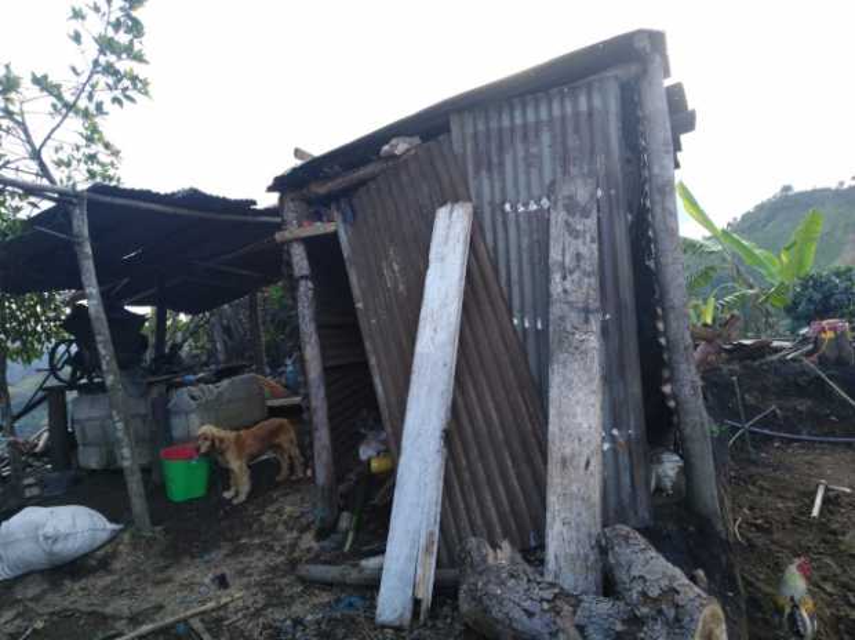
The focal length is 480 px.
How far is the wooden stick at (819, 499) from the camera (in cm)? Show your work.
Edge pixels: (823, 480), (813, 518)
Real size ≈ 35.0 cm
Apparent size = √((823 − 813)² + (518 − 480)²) = 39 px
Distance = focal length × real size / apparent size = 480 × 35.0 / 39 = 430.8 cm
